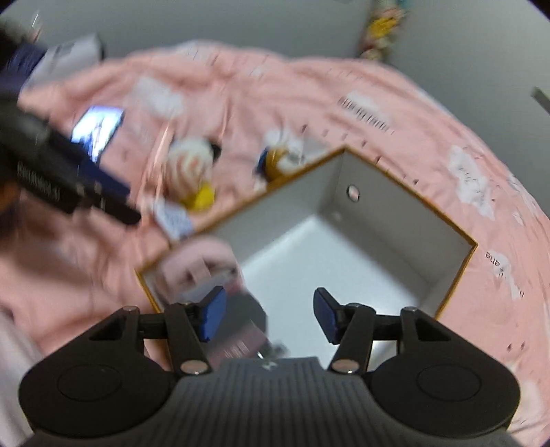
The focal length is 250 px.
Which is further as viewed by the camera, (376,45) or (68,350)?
(376,45)

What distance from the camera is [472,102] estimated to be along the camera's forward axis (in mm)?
1282

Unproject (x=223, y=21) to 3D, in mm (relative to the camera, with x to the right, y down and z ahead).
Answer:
(-299, -1280, 1181)

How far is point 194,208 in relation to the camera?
1.164 ft

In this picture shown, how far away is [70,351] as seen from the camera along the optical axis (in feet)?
0.16

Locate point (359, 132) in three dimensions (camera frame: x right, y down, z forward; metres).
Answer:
(0.226, -0.247, 0.606)

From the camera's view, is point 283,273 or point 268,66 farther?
point 268,66

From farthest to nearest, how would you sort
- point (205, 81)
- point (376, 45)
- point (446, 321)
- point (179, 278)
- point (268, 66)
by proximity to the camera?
1. point (376, 45)
2. point (268, 66)
3. point (205, 81)
4. point (446, 321)
5. point (179, 278)

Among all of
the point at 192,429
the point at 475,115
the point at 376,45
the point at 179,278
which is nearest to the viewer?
the point at 192,429

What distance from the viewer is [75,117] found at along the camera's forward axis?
0.994 feet

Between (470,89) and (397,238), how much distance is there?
1.89m

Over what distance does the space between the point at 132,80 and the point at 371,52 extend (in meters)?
2.06

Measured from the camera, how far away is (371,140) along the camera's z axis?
23.44 inches

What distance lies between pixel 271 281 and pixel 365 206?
0.17 meters

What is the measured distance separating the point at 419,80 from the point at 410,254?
196.2 cm

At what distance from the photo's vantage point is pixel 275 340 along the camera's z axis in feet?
0.94

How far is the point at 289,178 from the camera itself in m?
0.30

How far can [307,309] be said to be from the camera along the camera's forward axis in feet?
1.04

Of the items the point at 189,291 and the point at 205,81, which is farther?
the point at 205,81

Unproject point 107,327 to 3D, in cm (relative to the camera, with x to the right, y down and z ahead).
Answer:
(-5.5, 3.3, 6.8)

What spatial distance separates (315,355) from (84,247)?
318 mm

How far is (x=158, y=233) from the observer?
327 mm

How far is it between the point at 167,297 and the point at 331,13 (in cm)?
216.6
